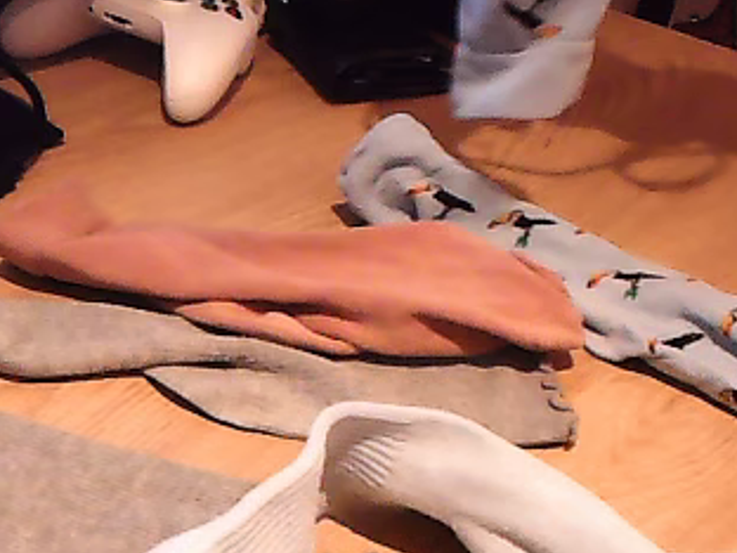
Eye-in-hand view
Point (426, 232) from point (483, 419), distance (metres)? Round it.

around 0.09 metres

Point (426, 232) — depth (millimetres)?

around 455 millimetres

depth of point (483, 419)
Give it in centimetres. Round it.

around 41 centimetres

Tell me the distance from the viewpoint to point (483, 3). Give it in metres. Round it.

around 0.48 metres

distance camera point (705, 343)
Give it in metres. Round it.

around 0.45 metres

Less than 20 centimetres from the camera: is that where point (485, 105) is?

no

